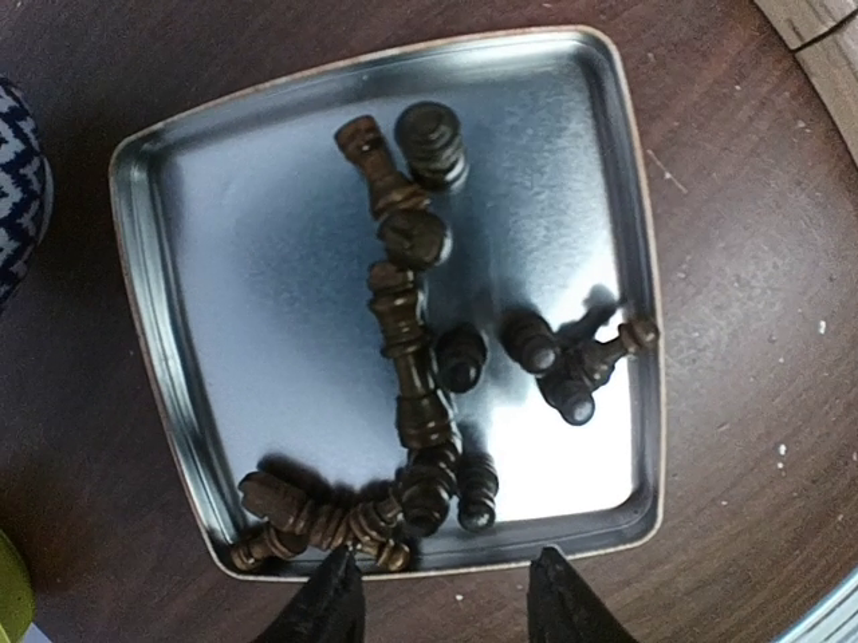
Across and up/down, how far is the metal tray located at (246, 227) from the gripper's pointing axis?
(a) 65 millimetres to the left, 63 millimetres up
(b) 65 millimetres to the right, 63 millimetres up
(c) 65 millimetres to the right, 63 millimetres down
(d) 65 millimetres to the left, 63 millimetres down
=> (a)
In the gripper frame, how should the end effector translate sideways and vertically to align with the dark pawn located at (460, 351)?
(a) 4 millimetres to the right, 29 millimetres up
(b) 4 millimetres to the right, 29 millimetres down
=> (a)
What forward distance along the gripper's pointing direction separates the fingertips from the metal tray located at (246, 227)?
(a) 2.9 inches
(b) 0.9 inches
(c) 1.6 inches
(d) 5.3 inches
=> (a)
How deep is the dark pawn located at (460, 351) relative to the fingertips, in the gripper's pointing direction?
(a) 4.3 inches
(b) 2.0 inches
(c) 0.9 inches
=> (b)
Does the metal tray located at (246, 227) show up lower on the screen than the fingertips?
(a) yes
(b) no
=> (b)
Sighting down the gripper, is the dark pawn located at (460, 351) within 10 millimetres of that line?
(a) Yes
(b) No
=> (b)
